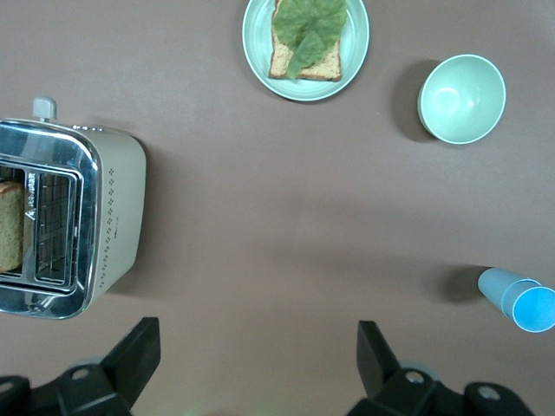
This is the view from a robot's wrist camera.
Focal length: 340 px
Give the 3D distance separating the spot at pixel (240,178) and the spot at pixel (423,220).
Approximately 34.1 cm.

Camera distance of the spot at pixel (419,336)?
Close to 65.9 cm.

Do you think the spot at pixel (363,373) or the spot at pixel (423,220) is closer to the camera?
The nearer one is the spot at pixel (363,373).

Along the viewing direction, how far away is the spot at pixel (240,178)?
It's 58.7 cm away.

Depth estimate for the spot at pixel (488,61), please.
It's 56.4 cm away.

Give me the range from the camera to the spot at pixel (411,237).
Maybe 61.9 cm.

